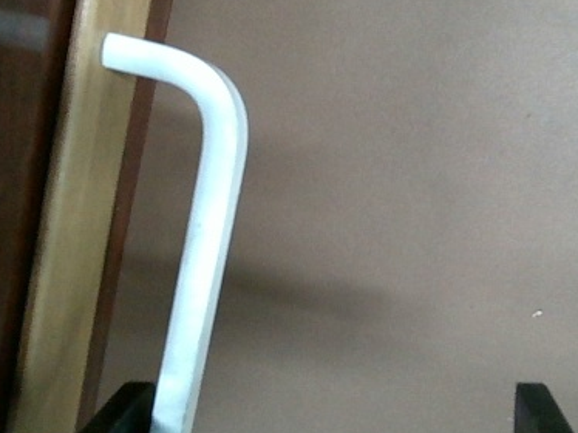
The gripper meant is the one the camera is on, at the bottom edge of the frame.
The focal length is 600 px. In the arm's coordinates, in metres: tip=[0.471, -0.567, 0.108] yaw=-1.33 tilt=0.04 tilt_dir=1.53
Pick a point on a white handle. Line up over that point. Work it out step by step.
White handle: at (132, 56)
Going straight down, the gripper lands at: (364, 300)
Gap right in the picture ≈ -0.041 m
Gap up in the picture ≈ 0.094 m
Picture right, in the arm's axes = (cos(yaw), sin(yaw)) = (cos(-1.33), sin(-1.33)) = (0.238, -0.971)
Picture up, in the arm's axes = (-sin(yaw), cos(yaw)) = (0.971, 0.238)
Move = gap right × picture right + gap up × picture up = -0.041 × (0.238, -0.971) + 0.094 × (0.971, 0.238) = (0.082, 0.062) m
Target = tip + move = (0.471, -0.567) + (0.082, 0.062) = (0.553, -0.505) m
Length of the move = √(0.082² + 0.062²) = 0.103 m
Lined up before moving (within 0.02 m)? 0.103 ≥ 0.02, so no
